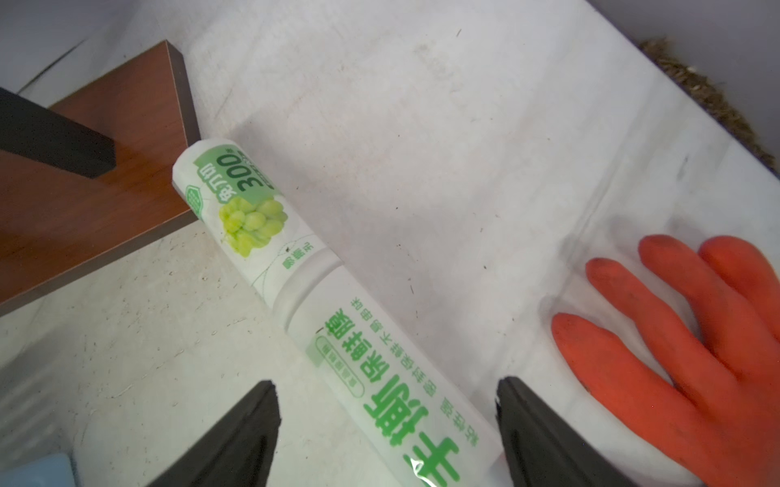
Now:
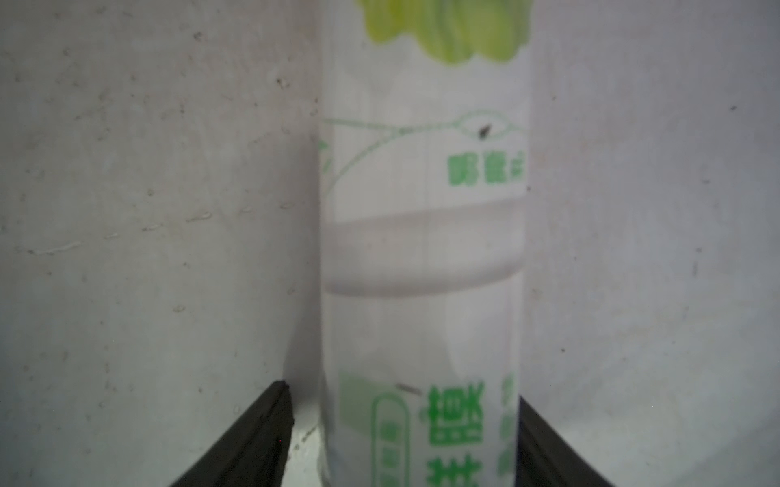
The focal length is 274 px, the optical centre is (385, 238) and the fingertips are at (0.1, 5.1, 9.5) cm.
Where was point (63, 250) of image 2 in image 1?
[126, 390]
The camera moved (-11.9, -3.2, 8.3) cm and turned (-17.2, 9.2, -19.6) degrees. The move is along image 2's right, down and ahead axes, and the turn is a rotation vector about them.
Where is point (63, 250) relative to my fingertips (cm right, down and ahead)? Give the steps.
In image 1: (126, 390)
Lens distortion: small, but non-square pixels can throw off triangulation
Depth ≈ 9.3 cm
Right of the camera = (x - centre x) · depth / focal length = (63 - 385) · 9.3 / 274 = -10.9 cm
Down from the camera = (y - centre y) · depth / focal length = (250 - 238) · 9.3 / 274 = 0.4 cm
From the fingertips = (right, down, depth) - fingertips = (-10.9, 0.4, 9.3) - (0.1, 5.1, 9.5) = (-11.0, -4.7, -0.2) cm
Between the fingers? no
